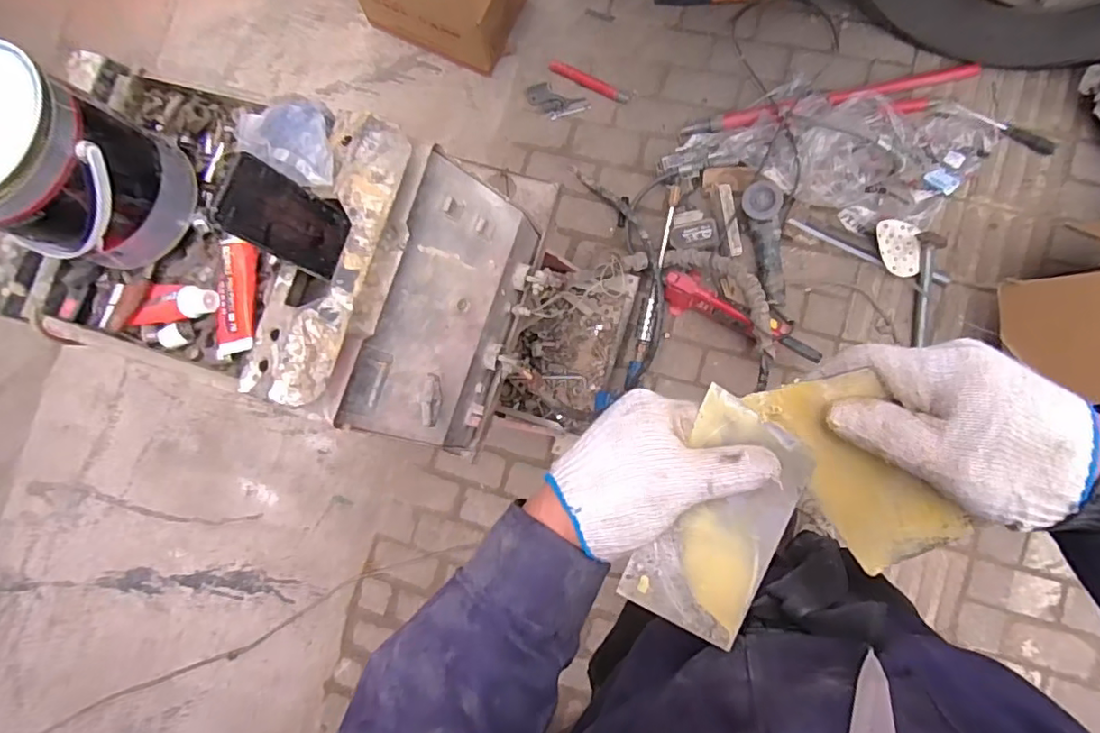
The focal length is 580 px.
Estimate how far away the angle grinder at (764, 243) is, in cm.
138.8
